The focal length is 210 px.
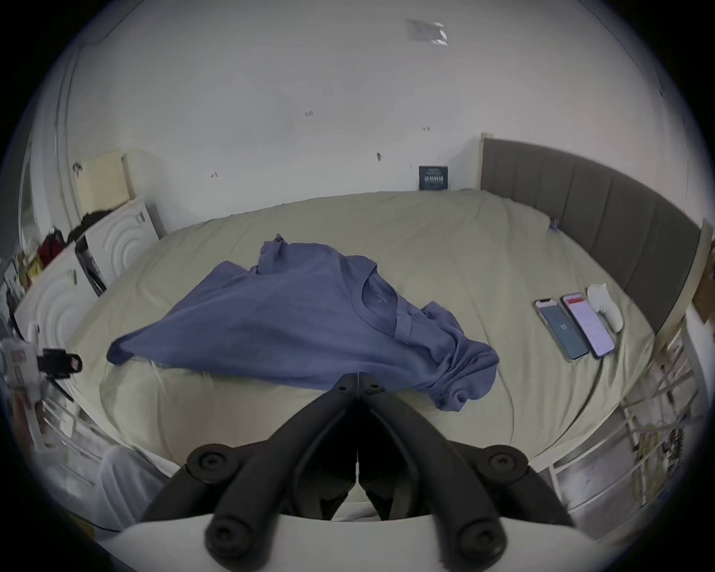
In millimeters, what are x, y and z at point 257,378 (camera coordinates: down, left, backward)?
(126, 137, -252)

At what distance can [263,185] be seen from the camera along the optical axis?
1.052 meters

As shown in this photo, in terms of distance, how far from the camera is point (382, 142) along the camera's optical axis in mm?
950

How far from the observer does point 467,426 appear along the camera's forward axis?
0.187 meters

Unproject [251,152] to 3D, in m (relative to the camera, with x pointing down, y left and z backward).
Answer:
(-0.745, 0.594, -0.931)

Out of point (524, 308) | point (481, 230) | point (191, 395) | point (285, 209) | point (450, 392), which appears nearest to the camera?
point (450, 392)

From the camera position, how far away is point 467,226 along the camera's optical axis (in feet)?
1.880

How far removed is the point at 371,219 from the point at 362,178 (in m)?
0.545

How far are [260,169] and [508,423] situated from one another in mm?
1371

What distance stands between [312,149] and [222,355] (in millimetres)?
1100

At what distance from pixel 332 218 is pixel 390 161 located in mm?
590

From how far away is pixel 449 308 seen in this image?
33.5 centimetres

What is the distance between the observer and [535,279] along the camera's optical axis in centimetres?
36.0

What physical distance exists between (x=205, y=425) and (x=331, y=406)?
0.258m

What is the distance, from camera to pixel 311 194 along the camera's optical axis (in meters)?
1.109

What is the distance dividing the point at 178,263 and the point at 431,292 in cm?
84.0

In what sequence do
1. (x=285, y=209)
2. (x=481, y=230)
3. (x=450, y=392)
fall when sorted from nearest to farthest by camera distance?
(x=450, y=392), (x=481, y=230), (x=285, y=209)

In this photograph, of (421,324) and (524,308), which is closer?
(421,324)

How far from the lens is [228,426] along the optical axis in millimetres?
195

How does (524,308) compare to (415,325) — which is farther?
(524,308)

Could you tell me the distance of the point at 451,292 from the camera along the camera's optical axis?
14.39 inches

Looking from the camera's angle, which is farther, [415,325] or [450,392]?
[415,325]

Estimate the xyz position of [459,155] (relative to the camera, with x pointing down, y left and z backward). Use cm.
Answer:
(-74.7, -58.1, -97.2)
